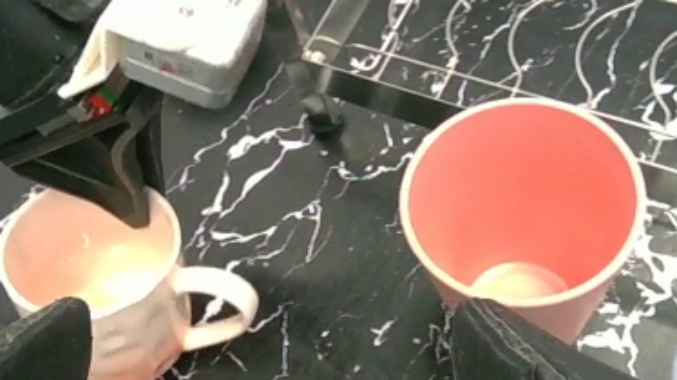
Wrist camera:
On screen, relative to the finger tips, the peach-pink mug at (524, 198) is higher.
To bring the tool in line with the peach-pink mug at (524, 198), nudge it right.
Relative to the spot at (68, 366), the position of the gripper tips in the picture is higher.
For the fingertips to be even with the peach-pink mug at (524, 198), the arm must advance 12.3 cm.
